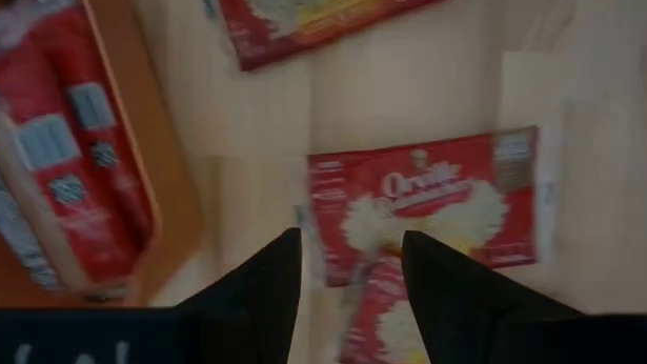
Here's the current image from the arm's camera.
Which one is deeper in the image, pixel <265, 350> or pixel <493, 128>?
pixel <493, 128>
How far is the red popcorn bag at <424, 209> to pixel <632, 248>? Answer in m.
0.167
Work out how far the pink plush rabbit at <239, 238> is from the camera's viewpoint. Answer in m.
No pink plush rabbit visible.
